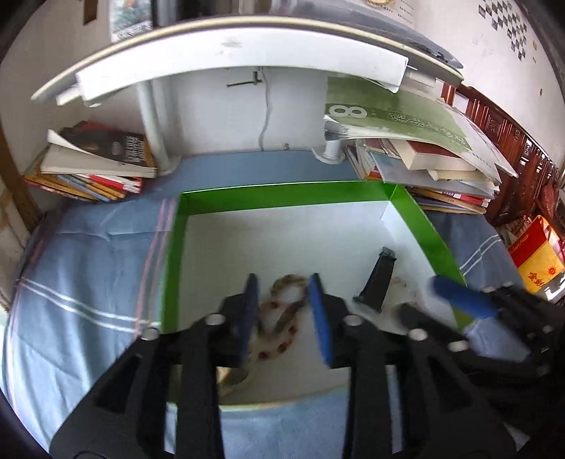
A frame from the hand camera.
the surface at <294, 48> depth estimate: 10.2 cm
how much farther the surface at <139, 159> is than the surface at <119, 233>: 5.2 cm
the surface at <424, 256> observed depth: 21.9 cm
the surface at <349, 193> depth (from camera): 25.7 cm
